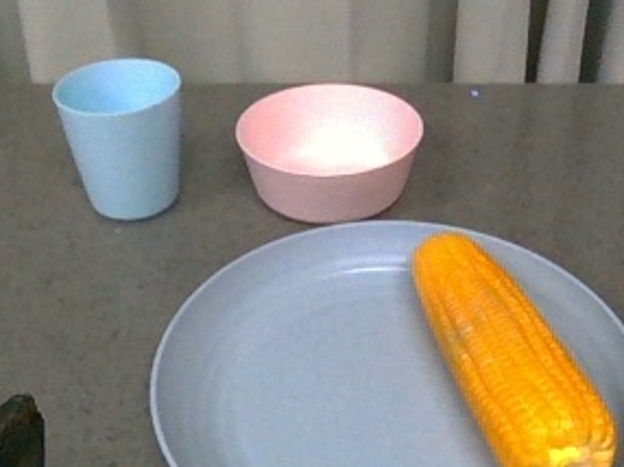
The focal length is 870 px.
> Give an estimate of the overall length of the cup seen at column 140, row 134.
102 mm.
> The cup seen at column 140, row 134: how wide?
65 mm.
